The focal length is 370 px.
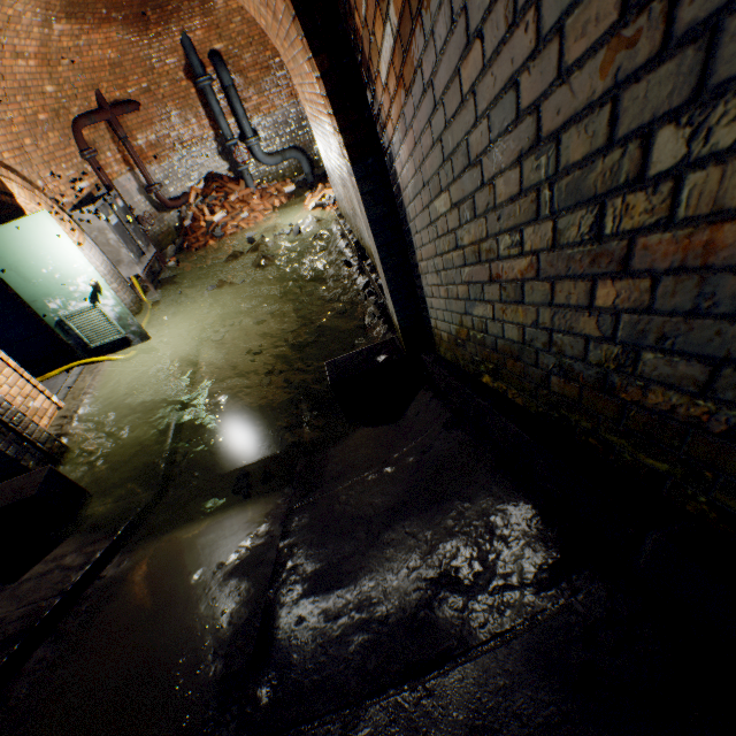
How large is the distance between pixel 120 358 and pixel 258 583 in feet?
16.8

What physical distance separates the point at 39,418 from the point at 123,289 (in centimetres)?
288

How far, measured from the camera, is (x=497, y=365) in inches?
69.0

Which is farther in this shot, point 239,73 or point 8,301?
point 239,73

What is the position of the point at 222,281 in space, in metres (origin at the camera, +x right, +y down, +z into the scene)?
(-2.69, -1.60, 6.80)

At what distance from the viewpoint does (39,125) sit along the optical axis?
20.2ft

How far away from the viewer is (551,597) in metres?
1.06

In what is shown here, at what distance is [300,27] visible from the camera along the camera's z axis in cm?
185

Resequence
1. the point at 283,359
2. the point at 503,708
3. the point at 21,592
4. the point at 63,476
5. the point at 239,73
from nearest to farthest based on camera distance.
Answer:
the point at 503,708, the point at 21,592, the point at 63,476, the point at 283,359, the point at 239,73

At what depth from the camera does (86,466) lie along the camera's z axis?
4.29 m

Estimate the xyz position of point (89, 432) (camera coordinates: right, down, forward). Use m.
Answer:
(-3.54, 0.82, 4.67)

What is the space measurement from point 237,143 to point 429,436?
1026 cm

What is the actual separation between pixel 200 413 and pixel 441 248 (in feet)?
13.7

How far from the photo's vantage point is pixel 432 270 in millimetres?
2229

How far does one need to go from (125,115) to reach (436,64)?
10023 millimetres

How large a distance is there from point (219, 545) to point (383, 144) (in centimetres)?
291

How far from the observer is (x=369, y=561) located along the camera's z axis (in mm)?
1753

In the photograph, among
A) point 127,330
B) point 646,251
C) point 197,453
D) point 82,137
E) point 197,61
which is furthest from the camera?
point 197,61

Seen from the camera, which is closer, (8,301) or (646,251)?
(646,251)

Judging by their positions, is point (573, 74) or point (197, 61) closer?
point (573, 74)

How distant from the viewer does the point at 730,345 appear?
0.61m

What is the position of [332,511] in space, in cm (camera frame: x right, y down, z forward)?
(-22, 91, 233)

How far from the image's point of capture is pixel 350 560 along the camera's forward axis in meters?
1.83
